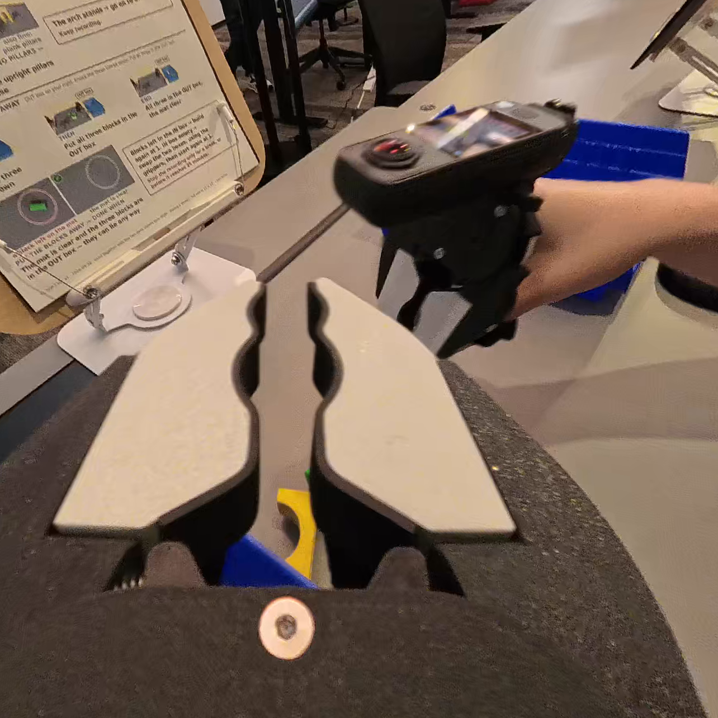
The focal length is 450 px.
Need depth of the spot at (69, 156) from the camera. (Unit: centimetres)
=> ~33.0 cm.
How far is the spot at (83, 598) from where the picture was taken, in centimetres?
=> ~5.3 cm.
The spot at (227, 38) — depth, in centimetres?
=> ~432.3 cm.
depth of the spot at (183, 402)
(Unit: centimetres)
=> ~8.1 cm.
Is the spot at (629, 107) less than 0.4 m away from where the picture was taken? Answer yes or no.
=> No.
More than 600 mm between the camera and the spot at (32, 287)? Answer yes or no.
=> No.
